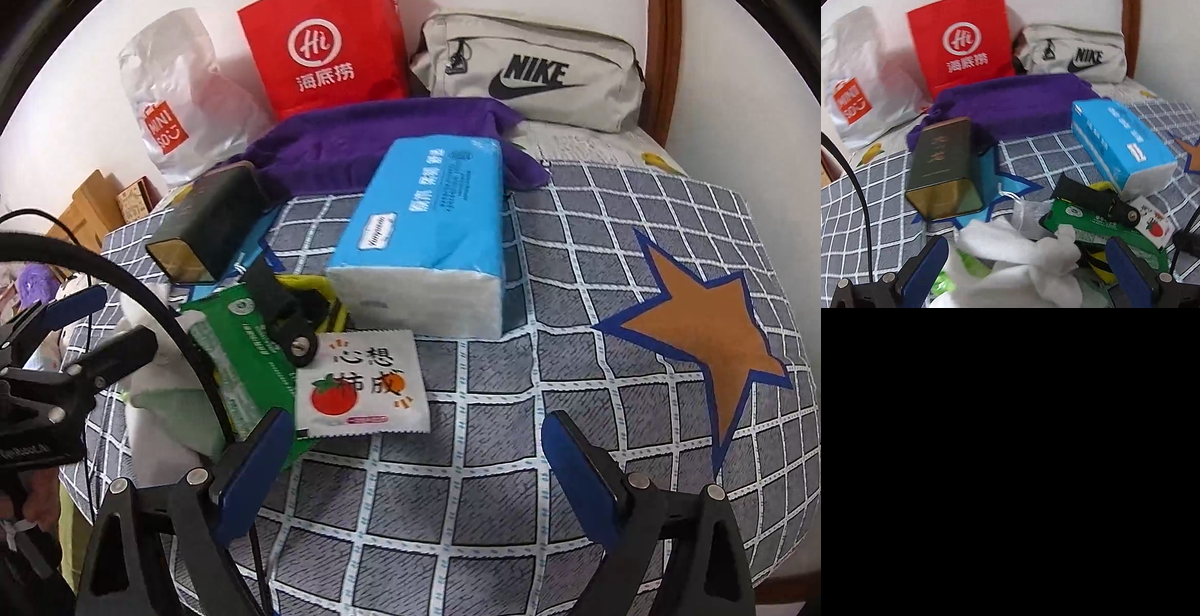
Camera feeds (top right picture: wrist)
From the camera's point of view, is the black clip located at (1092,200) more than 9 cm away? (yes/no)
yes
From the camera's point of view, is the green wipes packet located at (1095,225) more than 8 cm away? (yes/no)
yes
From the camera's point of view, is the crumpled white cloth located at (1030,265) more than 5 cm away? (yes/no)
yes
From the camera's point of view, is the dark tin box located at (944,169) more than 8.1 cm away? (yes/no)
yes
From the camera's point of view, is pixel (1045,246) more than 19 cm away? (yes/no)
no
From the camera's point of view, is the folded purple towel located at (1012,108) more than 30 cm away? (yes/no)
yes
